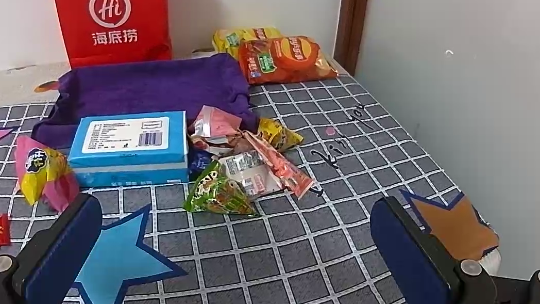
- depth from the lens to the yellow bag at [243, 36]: 0.69 m
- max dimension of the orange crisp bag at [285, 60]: 0.17 m
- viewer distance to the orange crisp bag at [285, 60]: 0.62 m
